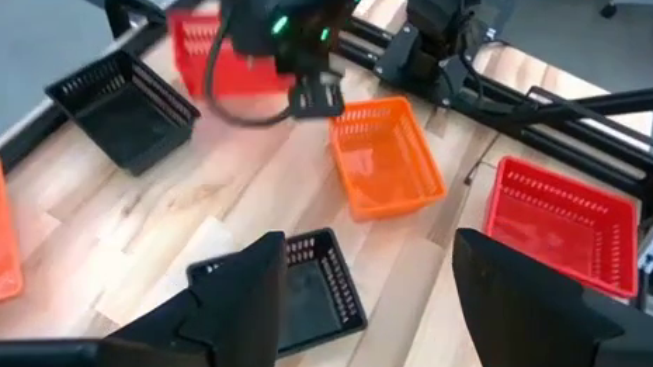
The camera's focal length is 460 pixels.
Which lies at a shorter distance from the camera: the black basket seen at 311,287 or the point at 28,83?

black basket seen at 311,287

